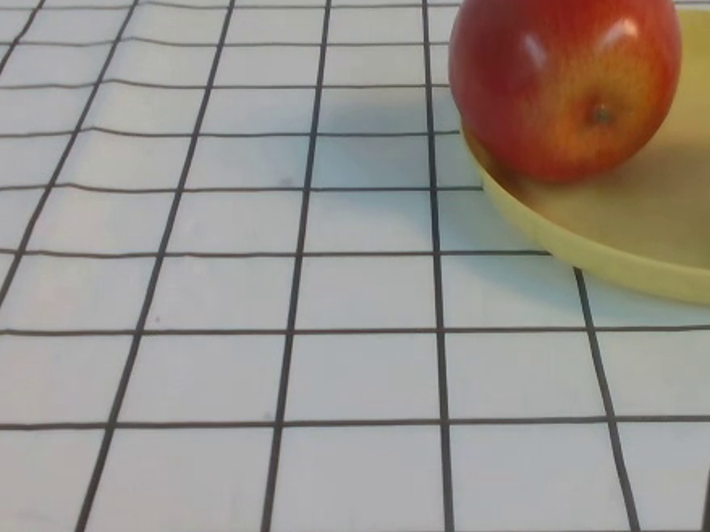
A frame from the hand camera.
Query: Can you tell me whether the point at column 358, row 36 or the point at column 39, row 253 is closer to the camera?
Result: The point at column 39, row 253.
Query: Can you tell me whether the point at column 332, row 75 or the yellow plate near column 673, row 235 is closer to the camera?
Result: The yellow plate near column 673, row 235.
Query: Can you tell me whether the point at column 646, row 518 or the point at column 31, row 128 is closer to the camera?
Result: The point at column 646, row 518.
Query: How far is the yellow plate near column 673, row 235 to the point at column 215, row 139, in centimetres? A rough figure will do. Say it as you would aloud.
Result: Nineteen centimetres.
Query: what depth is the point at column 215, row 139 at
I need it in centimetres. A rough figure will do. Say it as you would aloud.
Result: Forty-one centimetres.
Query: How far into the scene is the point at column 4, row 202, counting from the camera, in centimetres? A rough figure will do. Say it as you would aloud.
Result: Thirty-eight centimetres.
